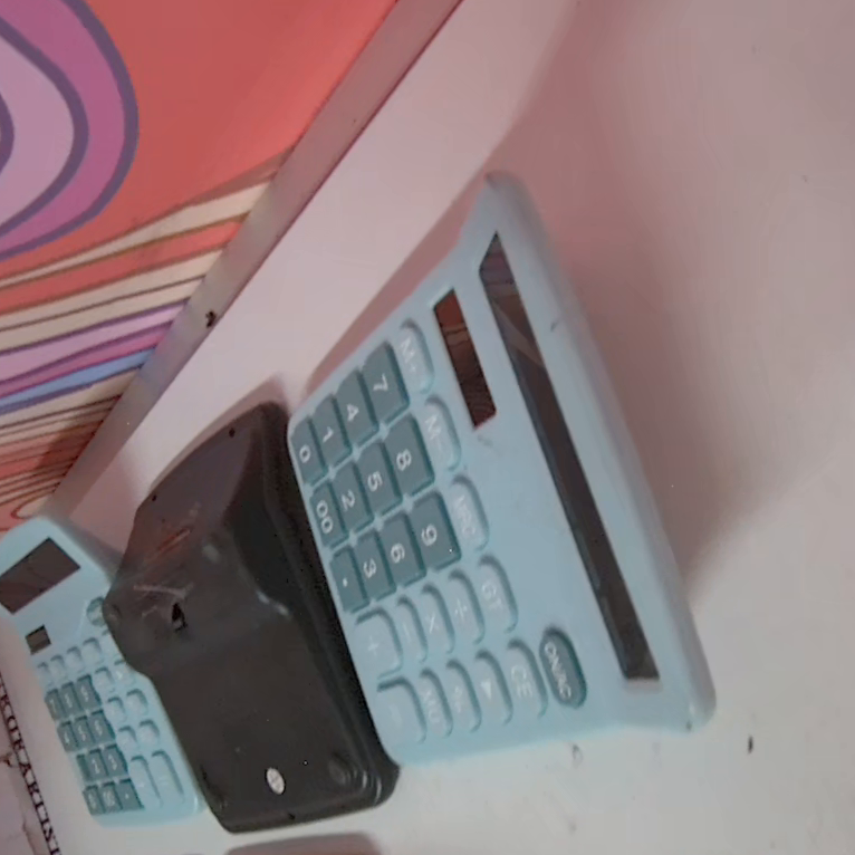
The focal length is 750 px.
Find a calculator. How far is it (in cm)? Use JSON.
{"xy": [37, 574], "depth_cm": 36.0}
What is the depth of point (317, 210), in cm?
27.2
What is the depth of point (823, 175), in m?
0.165
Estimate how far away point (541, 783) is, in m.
0.233
